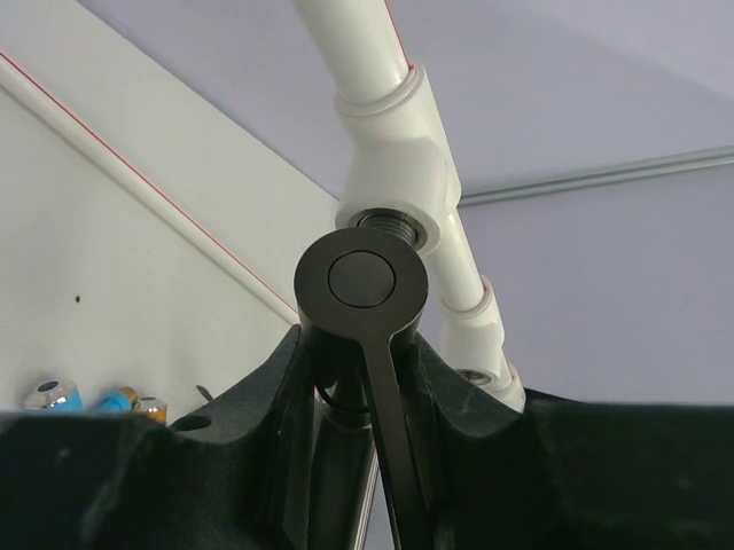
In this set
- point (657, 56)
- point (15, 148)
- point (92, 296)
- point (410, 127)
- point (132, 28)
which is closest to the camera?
point (410, 127)

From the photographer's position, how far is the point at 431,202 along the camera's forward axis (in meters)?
0.148

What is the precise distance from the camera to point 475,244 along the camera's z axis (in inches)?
39.42

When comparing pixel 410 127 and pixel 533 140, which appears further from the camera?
pixel 533 140

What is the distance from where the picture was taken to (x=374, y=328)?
10.5 centimetres

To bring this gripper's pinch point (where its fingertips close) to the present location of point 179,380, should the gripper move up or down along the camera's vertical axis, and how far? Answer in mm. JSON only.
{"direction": "down", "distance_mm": 109}

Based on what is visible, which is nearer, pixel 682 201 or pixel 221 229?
pixel 221 229

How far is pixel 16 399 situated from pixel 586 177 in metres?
0.977

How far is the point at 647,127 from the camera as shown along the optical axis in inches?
30.26

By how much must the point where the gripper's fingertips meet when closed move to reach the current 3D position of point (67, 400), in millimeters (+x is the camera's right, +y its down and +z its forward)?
(-255, 87, 233)

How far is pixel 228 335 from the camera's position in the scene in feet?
2.110

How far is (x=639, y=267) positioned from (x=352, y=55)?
90.9 centimetres

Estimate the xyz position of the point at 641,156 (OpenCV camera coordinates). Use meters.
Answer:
(0.532, -0.236, 0.867)

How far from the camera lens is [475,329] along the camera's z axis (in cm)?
26.7

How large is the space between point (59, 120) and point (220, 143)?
251 millimetres

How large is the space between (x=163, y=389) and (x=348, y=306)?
0.495m

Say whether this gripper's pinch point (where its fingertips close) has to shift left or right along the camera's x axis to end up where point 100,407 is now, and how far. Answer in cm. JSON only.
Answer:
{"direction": "left", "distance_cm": 25.9}

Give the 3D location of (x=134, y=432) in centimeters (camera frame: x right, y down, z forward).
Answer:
(-1.7, 1.2, 3.3)

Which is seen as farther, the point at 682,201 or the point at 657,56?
the point at 682,201

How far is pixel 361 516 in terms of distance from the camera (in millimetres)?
130

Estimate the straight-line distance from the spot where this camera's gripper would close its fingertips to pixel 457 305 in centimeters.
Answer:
12.0

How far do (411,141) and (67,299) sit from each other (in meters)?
0.417

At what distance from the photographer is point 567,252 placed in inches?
36.40

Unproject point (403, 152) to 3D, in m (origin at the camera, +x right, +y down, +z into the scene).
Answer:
(0.012, -0.042, 0.152)

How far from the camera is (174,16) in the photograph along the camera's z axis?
1.657 ft

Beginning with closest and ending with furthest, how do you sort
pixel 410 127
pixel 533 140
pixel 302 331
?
pixel 302 331, pixel 410 127, pixel 533 140

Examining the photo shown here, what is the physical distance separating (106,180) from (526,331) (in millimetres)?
783
